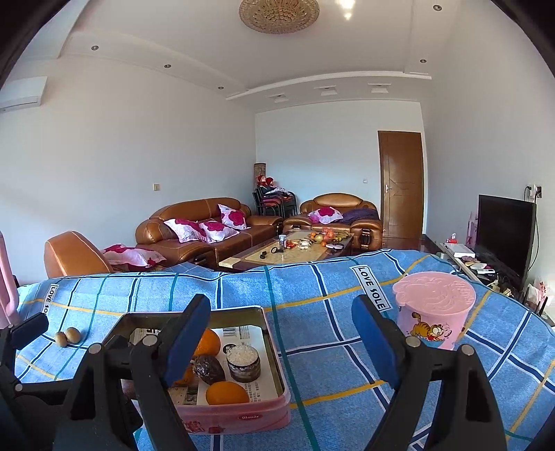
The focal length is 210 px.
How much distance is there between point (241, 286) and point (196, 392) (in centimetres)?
17.9

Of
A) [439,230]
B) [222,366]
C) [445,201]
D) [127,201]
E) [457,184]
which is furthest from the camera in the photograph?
[439,230]

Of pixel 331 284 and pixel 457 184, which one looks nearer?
pixel 331 284

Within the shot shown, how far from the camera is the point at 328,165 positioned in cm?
401.1

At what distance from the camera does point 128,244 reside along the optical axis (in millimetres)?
2066

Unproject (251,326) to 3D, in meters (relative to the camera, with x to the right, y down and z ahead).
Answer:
(-0.039, 0.121, 0.273)

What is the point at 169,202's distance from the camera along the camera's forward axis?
8.550 ft

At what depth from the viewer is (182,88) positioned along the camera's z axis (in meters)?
2.466

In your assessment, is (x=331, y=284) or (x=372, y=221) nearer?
(x=331, y=284)

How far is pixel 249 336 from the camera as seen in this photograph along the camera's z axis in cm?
26.3

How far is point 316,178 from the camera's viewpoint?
4.130 m

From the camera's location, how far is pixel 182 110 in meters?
2.576

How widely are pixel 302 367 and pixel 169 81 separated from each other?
3597mm

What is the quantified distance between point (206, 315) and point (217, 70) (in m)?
3.645

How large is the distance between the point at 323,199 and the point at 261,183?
1248mm

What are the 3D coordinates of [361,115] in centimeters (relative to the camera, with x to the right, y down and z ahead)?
(163.8, -249.0, 355.2)

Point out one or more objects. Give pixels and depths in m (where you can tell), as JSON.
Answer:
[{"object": "pink lidded bucket", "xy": [434, 311], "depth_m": 0.162}, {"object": "coffee table", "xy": [295, 252], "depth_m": 1.715}, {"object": "small jar", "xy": [243, 363], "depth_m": 0.184}, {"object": "TV", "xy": [503, 229]}]

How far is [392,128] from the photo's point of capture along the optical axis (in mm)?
3386
